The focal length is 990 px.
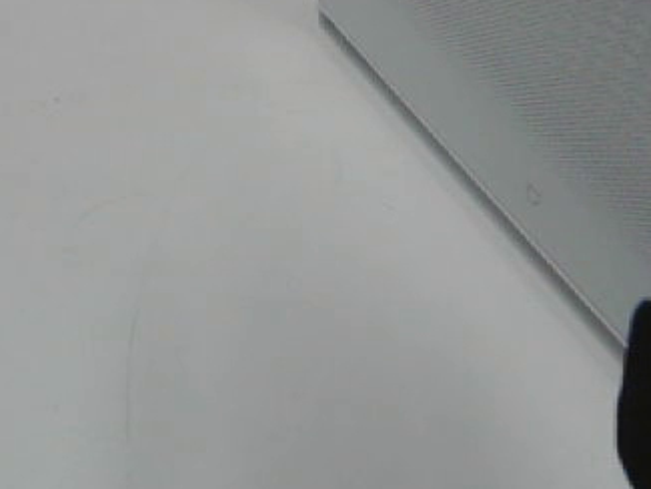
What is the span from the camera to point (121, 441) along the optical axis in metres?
0.387

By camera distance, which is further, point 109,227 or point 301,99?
point 301,99

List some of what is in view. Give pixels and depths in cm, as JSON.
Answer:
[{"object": "microwave", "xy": [599, 9], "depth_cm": 36.0}]

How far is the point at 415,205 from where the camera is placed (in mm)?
472

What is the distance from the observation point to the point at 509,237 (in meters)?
0.464

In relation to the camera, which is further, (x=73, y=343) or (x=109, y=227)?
(x=109, y=227)

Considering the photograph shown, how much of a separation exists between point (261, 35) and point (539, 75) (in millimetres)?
191

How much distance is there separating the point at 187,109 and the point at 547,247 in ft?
0.627

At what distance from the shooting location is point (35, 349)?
0.410 m

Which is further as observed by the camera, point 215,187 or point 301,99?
point 301,99

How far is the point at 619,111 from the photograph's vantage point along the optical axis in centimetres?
37.1

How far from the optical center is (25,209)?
45.7cm

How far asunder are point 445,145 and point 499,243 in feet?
0.201

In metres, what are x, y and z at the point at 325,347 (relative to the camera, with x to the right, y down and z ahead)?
(0.000, 0.043, 0.421)

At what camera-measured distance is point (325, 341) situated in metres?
0.422

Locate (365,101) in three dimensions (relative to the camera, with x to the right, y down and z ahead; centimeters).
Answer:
(2.1, -7.5, 51.5)

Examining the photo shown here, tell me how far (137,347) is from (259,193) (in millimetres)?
101

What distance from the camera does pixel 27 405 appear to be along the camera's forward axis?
0.394 meters
